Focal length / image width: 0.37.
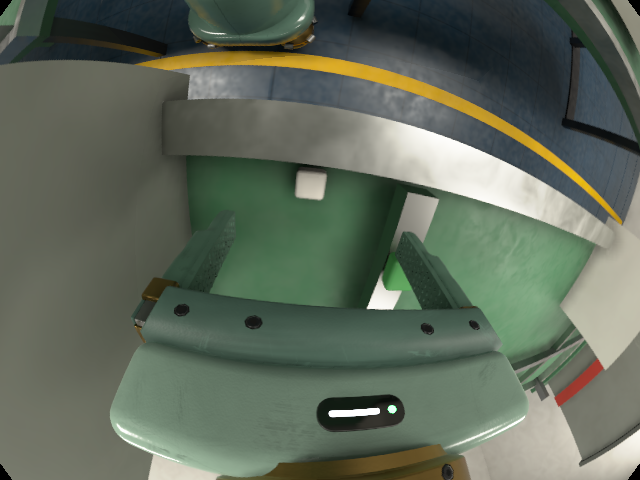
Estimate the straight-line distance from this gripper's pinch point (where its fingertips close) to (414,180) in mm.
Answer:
110

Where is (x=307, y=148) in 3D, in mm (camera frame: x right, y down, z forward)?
(-10, -75, 182)

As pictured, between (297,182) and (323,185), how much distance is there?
2.6 centimetres

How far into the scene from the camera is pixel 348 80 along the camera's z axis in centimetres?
86.5

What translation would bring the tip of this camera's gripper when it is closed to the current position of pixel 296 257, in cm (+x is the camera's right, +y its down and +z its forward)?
(-3.0, 2.6, 14.4)

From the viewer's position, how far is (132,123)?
0.12m

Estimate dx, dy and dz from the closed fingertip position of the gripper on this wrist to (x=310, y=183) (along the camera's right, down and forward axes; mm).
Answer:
(-9, -52, 75)

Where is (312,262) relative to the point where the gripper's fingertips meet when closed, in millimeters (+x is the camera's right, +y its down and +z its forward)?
(-10, 33, 149)

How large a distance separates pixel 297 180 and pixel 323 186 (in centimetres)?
2.7

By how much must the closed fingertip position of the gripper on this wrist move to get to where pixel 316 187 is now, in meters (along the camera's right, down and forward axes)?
(-0.004, -0.048, 0.078)

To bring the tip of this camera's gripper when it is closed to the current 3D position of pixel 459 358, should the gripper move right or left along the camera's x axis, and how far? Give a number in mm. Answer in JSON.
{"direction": "right", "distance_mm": 41}

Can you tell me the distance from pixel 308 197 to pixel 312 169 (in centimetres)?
2.9

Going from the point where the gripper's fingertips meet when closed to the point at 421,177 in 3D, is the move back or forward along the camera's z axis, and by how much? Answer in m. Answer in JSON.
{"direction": "forward", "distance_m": 0.045}

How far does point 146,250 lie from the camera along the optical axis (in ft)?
0.56

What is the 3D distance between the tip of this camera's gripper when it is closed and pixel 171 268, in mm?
94

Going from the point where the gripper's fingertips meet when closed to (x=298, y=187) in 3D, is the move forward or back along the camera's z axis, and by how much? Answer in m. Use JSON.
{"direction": "forward", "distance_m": 0.077}

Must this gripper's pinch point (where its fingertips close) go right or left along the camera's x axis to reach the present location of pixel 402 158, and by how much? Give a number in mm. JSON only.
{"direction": "right", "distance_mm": 72}

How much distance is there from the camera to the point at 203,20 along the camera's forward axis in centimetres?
45.3

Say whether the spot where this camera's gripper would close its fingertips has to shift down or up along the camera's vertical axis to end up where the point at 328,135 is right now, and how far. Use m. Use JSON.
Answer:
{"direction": "up", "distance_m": 0.080}

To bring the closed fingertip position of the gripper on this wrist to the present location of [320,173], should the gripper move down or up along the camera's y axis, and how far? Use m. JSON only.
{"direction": "up", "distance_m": 0.061}
